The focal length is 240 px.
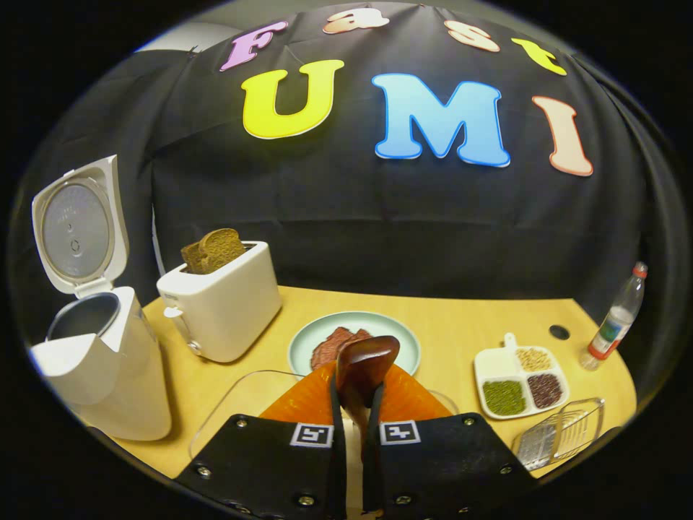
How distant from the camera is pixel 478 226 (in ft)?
1.600

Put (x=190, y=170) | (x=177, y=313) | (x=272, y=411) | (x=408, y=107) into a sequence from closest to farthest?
(x=272, y=411)
(x=177, y=313)
(x=408, y=107)
(x=190, y=170)

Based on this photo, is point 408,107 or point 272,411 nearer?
point 272,411

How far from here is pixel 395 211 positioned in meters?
0.524

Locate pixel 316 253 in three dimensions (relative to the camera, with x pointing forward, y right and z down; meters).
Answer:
(0.598, -0.078, -0.018)

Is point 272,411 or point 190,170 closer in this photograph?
point 272,411

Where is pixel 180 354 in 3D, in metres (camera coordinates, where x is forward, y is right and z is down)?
(0.317, -0.312, 0.196)

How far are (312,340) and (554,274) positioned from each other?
25.83 inches

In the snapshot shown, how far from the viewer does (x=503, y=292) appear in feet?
1.690

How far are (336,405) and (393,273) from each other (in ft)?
1.659

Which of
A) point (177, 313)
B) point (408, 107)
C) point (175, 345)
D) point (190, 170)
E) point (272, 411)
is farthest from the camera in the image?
point (190, 170)

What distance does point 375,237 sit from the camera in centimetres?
55.3

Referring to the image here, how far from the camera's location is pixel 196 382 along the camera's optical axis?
0.862 feet

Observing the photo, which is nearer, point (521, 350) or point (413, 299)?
point (521, 350)

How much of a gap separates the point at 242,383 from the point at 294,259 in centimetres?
40.0

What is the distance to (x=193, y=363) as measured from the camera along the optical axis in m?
0.301

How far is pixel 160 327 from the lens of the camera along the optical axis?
1.259ft

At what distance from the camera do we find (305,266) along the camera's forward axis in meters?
0.616

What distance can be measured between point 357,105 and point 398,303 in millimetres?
549

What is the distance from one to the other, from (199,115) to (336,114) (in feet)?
1.640

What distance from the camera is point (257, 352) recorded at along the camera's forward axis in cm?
34.3

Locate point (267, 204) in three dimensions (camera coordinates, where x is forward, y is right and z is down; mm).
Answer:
(581, -212, -167)

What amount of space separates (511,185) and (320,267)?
552 millimetres
